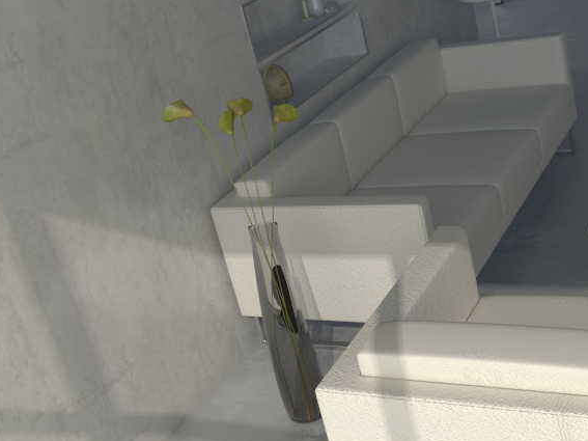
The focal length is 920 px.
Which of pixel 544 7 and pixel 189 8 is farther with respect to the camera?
pixel 544 7

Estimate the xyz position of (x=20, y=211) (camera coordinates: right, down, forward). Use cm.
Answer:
(-75, -3, 254)

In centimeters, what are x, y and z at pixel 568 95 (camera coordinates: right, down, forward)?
(127, -58, 420)

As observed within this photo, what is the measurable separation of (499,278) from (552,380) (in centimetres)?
171

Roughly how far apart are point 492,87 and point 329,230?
180 cm

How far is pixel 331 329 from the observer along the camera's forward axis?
344 centimetres

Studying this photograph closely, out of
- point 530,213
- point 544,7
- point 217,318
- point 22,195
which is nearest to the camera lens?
point 22,195

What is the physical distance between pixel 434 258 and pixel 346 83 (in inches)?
72.9

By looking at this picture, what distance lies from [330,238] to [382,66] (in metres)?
1.41

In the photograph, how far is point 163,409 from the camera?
305 cm

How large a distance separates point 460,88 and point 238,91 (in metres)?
1.52

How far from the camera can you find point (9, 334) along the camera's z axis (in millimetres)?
2507

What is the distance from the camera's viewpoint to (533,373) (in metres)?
1.80

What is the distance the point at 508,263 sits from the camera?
11.7 ft

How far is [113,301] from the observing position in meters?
2.85

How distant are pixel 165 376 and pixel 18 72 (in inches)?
43.7

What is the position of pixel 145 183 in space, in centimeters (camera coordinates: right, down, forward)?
(-48, -12, 298)

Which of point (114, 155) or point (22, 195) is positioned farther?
point (114, 155)

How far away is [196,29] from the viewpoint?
3.20m

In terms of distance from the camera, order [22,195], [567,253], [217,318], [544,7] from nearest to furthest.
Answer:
[22,195], [217,318], [567,253], [544,7]

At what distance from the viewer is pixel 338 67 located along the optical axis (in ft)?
13.8

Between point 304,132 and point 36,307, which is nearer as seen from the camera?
point 36,307

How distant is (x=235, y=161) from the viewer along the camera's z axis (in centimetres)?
340
